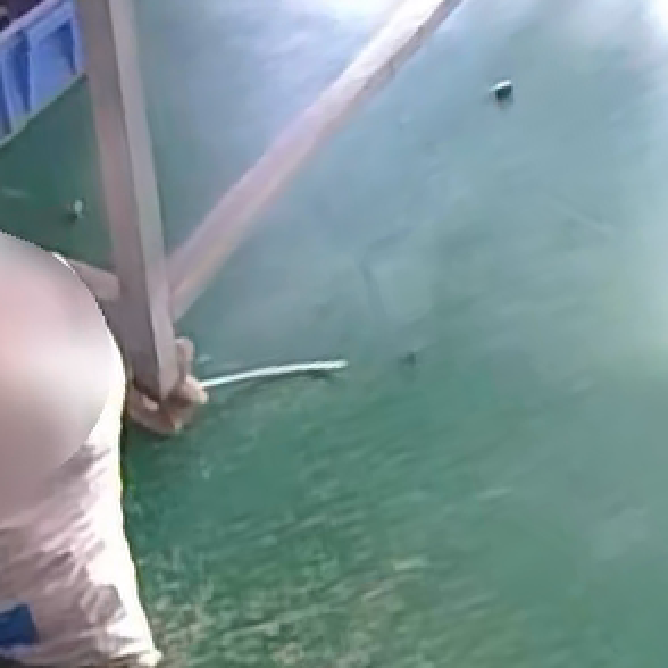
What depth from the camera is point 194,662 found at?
4.512 ft

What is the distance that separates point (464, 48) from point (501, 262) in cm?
53.5

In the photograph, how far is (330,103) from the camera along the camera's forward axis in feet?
6.08

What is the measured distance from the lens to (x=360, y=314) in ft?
5.68

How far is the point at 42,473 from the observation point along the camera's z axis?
4.092 ft

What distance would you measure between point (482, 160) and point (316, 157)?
0.23 m

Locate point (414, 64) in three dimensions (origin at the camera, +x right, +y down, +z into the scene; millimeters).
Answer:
(125, -414, 2129)

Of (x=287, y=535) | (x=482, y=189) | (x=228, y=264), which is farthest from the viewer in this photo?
(x=482, y=189)

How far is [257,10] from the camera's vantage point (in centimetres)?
241.8

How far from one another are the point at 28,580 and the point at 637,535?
0.61 m

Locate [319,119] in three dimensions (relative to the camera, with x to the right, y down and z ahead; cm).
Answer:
(-1.9, -28.7, 184.9)

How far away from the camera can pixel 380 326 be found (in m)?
1.72

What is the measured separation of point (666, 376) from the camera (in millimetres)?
1640

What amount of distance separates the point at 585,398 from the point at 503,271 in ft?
0.79

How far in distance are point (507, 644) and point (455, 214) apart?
0.66m

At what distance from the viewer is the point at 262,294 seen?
171.5 centimetres

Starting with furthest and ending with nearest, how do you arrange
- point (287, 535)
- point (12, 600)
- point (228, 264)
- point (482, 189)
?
point (482, 189) > point (228, 264) > point (287, 535) > point (12, 600)

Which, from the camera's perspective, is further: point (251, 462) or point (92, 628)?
point (251, 462)

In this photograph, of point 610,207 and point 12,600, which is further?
point 610,207

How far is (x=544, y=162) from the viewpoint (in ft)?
6.49

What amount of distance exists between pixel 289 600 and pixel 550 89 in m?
1.02

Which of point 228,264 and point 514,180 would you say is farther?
point 514,180

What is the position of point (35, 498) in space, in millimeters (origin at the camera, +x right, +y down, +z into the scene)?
(-272, 150, 1265)
